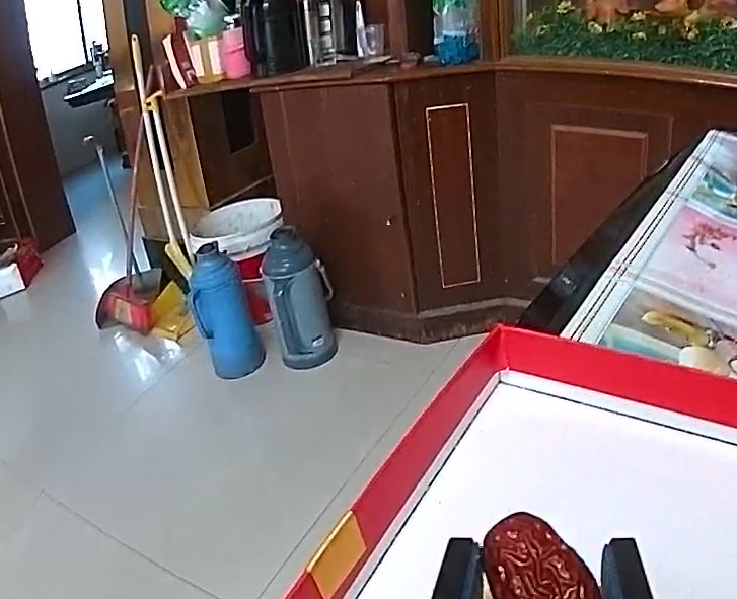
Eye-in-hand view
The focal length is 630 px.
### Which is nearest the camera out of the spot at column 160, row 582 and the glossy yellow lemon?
can't see any glossy yellow lemon

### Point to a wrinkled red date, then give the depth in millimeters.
column 541, row 597, 98 mm

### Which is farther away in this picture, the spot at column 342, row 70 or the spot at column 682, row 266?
spot at column 342, row 70

